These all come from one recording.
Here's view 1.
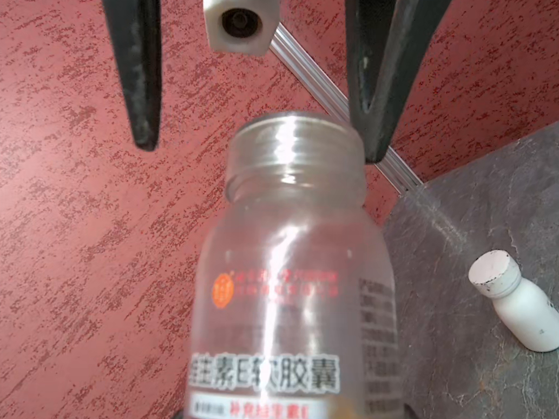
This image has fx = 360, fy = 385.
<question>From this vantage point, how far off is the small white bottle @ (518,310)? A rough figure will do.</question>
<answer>25cm</answer>
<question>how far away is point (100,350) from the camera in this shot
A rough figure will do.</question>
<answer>46cm</answer>
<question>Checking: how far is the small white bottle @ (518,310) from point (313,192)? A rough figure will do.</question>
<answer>24cm</answer>
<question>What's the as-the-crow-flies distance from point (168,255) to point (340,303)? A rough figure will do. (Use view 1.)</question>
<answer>48cm</answer>
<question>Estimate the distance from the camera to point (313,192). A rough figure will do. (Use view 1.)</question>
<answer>9cm</answer>
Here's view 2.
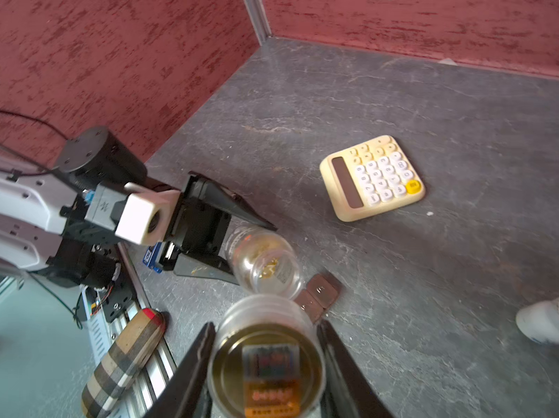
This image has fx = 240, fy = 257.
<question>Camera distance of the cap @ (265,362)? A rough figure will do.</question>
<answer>8cm</answer>
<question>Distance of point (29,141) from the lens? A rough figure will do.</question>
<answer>52cm</answer>
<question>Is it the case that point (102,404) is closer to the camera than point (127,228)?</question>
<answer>Nope</answer>
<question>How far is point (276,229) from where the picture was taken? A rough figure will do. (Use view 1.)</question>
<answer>8cm</answer>
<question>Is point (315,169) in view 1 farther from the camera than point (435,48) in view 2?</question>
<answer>Nope</answer>
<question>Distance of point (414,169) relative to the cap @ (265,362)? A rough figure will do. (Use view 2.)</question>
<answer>40cm</answer>
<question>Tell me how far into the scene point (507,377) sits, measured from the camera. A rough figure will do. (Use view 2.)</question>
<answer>27cm</answer>
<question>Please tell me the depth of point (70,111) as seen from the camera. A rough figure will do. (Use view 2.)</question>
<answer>55cm</answer>
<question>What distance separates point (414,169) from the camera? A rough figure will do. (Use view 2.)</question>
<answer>40cm</answer>
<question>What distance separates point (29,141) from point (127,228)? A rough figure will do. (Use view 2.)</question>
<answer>64cm</answer>
